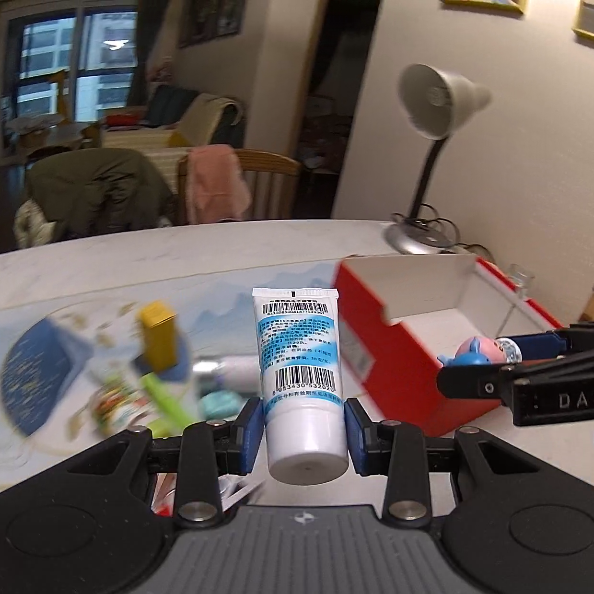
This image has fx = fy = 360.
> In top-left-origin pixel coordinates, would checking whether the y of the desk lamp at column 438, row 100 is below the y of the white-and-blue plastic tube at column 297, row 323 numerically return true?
Yes
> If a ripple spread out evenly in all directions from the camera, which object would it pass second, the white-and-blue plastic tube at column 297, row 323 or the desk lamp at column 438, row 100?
The desk lamp
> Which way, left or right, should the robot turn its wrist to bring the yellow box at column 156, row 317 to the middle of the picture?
Left
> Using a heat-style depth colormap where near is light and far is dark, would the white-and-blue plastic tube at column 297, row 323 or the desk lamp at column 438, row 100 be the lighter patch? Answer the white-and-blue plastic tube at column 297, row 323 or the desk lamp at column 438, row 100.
The white-and-blue plastic tube
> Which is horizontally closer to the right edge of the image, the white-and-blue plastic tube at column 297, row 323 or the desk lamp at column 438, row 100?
The desk lamp
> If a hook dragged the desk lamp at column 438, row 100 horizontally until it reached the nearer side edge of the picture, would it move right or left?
Right
